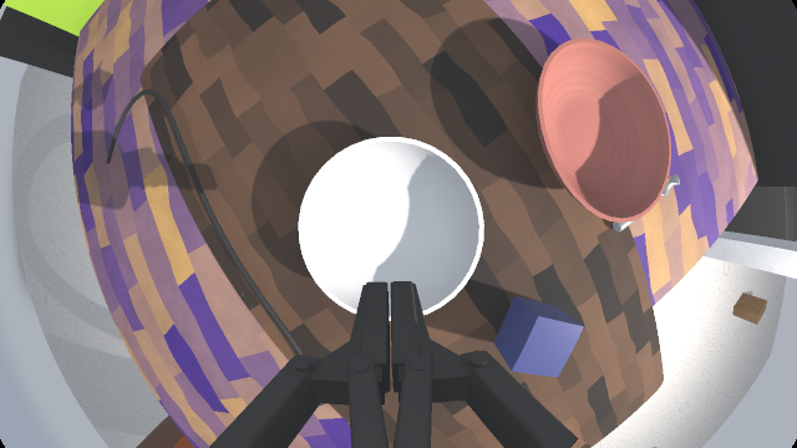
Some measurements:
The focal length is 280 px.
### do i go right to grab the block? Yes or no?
yes

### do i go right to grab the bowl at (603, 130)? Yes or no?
yes

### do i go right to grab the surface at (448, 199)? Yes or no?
yes

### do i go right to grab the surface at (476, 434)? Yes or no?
yes

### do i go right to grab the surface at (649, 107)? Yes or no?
yes

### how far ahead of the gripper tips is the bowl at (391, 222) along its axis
About 8.9 cm along the axis.

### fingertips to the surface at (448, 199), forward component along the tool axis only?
Approximately 8.6 cm.

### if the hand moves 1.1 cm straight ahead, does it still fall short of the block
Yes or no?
yes

